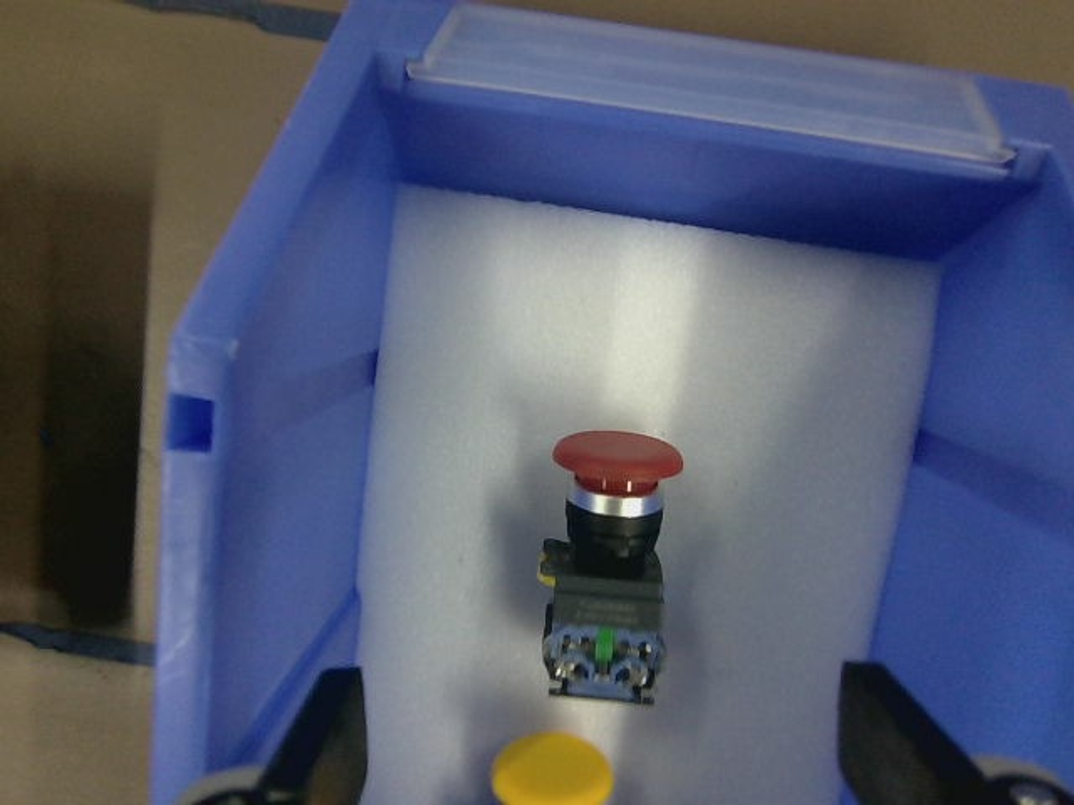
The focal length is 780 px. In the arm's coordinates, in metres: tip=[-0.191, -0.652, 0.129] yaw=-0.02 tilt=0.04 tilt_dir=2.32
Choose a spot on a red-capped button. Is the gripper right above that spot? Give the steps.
Red-capped button: pixel (613, 462)
Where the gripper would land: (588, 583)
Error right in the picture: about 0.007 m
Error up in the picture: about 0.035 m
Picture right, in the arm's axes = (cos(yaw), sin(yaw)) = (cos(-0.02), sin(-0.02)) = (1.000, -0.020)
Picture up, in the arm's axes = (-sin(yaw), cos(yaw)) = (0.020, 1.000)
Move = error right * picture right + error up * picture up = 0.007 * (1.000, -0.020) + 0.035 * (0.020, 1.000) = (0.008, 0.035) m
Target = tip + move = (-0.191, -0.652) + (0.008, 0.035) = (-0.183, -0.617) m
Length of the move = sqrt(0.008^2 + 0.035^2) = 0.036 m
Lined up (within 0.02 m)? 0.036 >= 0.02, so no
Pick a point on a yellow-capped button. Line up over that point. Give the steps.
Yellow-capped button: pixel (546, 767)
Where the gripper would land: (588, 583)
Error right in the picture: about -0.015 m
Error up in the picture: about -0.068 m
Picture right, in the arm's axes = (cos(yaw), sin(yaw)) = (cos(-0.02), sin(-0.02)) = (1.000, -0.020)
Picture up, in the arm's axes = (-sin(yaw), cos(yaw)) = (0.020, 1.000)
Move = error right * picture right + error up * picture up = -0.015 * (1.000, -0.020) + (-0.068) * (0.020, 1.000) = (-0.016, -0.068) m
Target = tip + move = (-0.191, -0.652) + (-0.016, -0.068) = (-0.207, -0.720) m
Length of the move = sqrt((-0.016)^2 + (-0.068)^2) = 0.070 m
Lined up already (within 0.02 m)? 0.070 >= 0.02, so no
